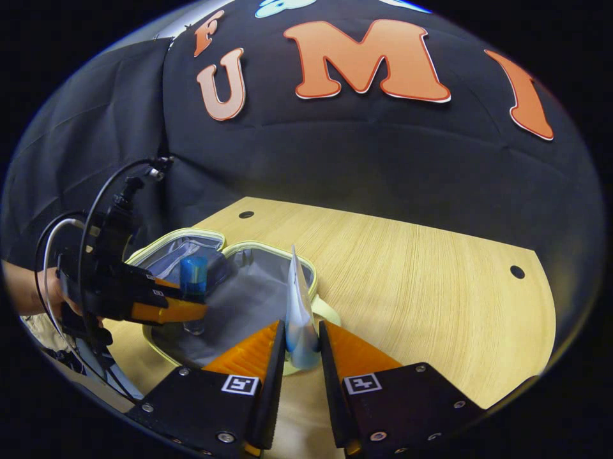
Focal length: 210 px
range the surface at 400,136 to the surface at 269,220: 47 centimetres
the surface at 174,240 camera depth: 45 centimetres
the surface at 414,335 z-depth: 26 centimetres
the surface at 473,199-to-surface at 380,228 depth gap: 16 centimetres
